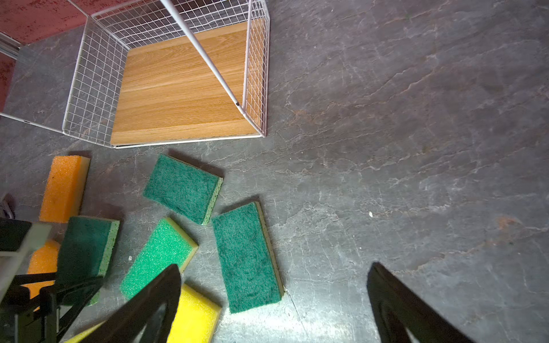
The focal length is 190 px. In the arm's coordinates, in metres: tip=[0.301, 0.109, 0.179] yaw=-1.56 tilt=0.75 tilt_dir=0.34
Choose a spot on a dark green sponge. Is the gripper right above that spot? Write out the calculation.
Dark green sponge: pixel (90, 235)
Spot straight below the gripper: (306, 238)
Gap right in the image ≈ -0.327 m
Gap up in the image ≈ 0.003 m
Image right, in the arm's axes = (cos(yaw), sin(yaw)) = (cos(-1.56), sin(-1.56)) = (0.011, -1.000)
Image up, in the arm's axes = (-sin(yaw), cos(yaw)) = (1.000, 0.011)
Move = gap right · image right + gap up · image up = -0.327 · (0.011, -1.000) + 0.003 · (1.000, 0.011) = (-0.001, 0.327) m
Target = tip + move = (0.301, 0.109) + (-0.001, 0.327) = (0.300, 0.436) m
Distance to move = √((-0.001)² + 0.327²) = 0.327 m
Lined up (within 0.02 m)? 0.327 ≥ 0.02, so no
